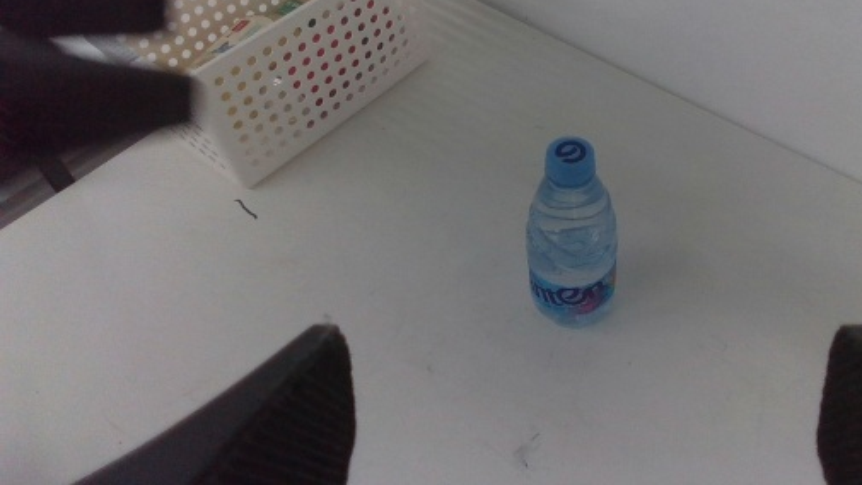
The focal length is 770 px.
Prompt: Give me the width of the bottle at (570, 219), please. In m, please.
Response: It measures about 0.061 m.

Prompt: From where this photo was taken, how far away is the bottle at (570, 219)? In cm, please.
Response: I'd say 50.3 cm.

